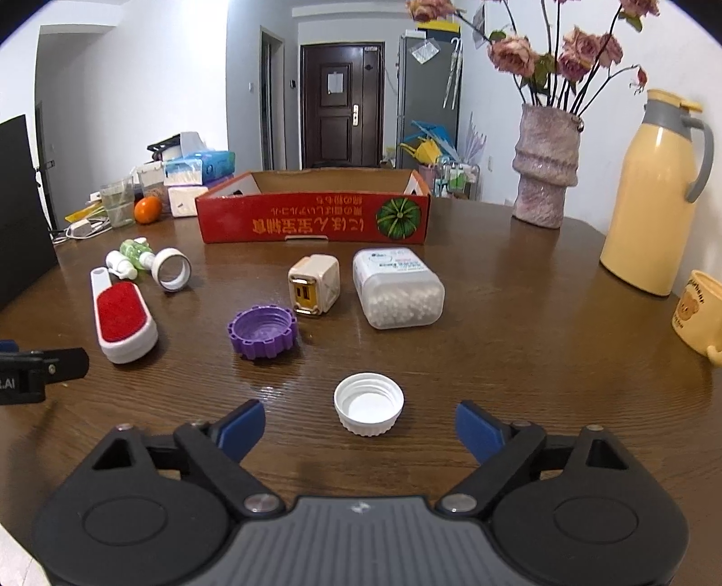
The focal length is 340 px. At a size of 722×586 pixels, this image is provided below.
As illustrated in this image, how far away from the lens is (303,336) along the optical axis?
274 millimetres

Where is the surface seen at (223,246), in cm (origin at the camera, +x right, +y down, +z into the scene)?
(-19.9, -11.3, 44.3)

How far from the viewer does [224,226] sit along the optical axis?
1.438 feet

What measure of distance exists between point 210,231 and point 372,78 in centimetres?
469.1

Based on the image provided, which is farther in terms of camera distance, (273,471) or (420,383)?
(420,383)

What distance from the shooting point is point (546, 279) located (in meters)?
0.38

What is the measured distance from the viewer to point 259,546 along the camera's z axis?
0.144 ft

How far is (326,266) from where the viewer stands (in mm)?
292

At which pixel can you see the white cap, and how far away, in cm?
[369, 404], 20.0 cm

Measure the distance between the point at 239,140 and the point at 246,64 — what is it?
2.759 feet

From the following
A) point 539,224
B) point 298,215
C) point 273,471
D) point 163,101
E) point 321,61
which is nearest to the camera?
point 273,471

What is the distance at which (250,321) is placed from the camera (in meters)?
0.27

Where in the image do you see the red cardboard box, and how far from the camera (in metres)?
(314, 221), 0.433 metres

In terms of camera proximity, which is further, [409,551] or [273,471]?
[273,471]

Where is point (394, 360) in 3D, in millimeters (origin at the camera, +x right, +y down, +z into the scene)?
(24, 27, 253)

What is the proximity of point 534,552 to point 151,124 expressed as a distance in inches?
141.18

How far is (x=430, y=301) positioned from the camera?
0.27 meters

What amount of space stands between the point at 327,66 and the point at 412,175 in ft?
15.14

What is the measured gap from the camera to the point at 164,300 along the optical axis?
0.32m
